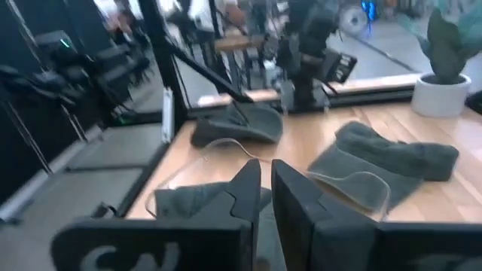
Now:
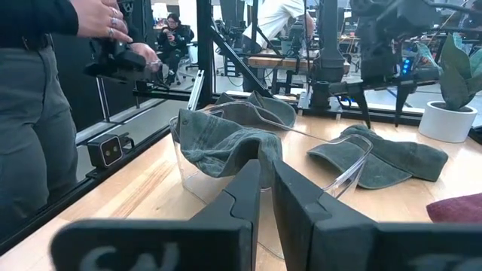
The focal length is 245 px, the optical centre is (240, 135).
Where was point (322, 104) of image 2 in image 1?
[306, 97]
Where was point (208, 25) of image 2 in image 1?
[164, 38]
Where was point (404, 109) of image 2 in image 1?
[392, 85]
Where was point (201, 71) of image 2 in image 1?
[167, 90]
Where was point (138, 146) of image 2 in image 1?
[119, 210]
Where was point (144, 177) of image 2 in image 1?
hidden
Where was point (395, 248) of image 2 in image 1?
on the gripper
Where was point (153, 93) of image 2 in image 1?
[119, 121]
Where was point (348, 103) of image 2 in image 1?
[332, 90]
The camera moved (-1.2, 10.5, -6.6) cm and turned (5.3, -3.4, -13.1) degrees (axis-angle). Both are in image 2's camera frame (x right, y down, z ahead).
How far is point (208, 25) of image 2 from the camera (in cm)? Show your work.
Same point in image 1: (164, 38)
Lens distortion: small
Corrected for the turn = (164, 38) rotated by (-5.3, 3.4, 13.1) degrees = (202, 52)
Disparity in y = 52 - 25 = 27 px
Pixels from centre = 52 - 135 = -83 px
Depth = (focal length · move down - pixels from centre · move ahead) / disparity = (245 · 10.5 - (-83) · (-6.6)) / 27 = (2572.5 - 547.8) / 27 = 2024.7 / 27 = 75.0 cm
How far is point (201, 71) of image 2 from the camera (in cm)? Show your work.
Same point in image 1: (167, 90)
Lens distortion: small
Corrected for the turn = (167, 90) rotated by (-5.3, 3.4, 13.1) degrees = (193, 100)
Disparity in y = 100 - 71 = 29 px
Pixels from centre = 100 - 135 = -35 px
Depth = (focal length · move down - pixels from centre · move ahead) / disparity = (245 · 10.5 - (-35) · (-6.6)) / 29 = (2572.5 - 231) / 29 = 2341.5 / 29 = 80.7 cm
